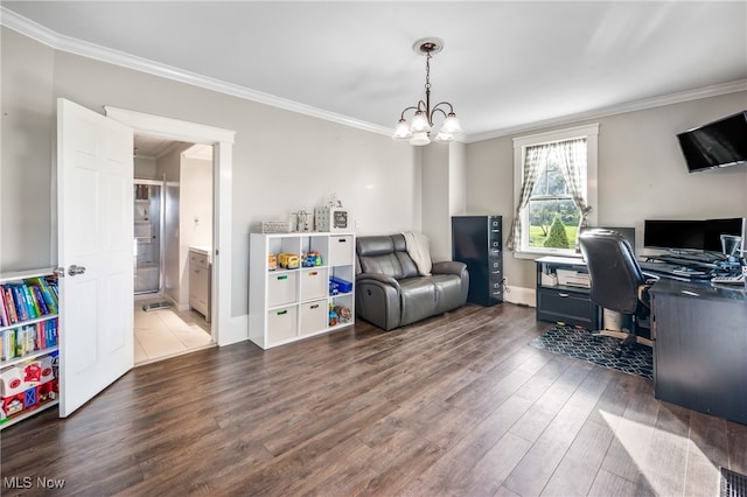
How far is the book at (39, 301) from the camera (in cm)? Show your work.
Endpoints: (33, 285), (43, 315)
Real size ≈ 21.4 cm
Apparent size = √((43 - 33)² + (315 - 285)²) = 32 px
Focal length ≈ 330 px
Distance from the camera = focal length × real size / apparent size = 330 × 21.4 / 32 = 220.7 cm
